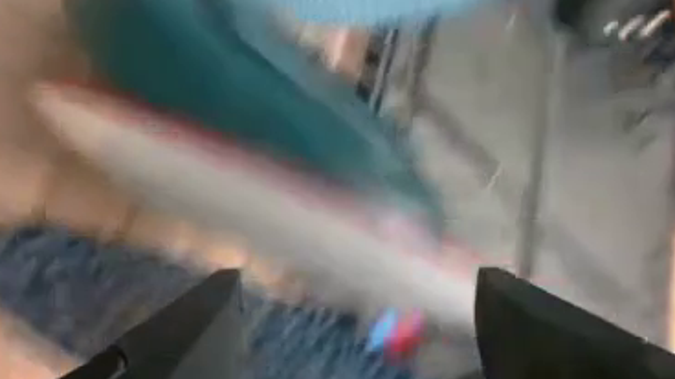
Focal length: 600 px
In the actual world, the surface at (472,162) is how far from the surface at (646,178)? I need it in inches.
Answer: about 90.9 in
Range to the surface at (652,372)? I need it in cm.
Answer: about 6.8 cm
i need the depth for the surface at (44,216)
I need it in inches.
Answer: about 10.6 in
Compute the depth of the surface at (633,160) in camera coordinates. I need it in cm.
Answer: about 373.2 cm
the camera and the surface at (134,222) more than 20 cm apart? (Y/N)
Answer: Y
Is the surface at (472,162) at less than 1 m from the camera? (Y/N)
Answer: N
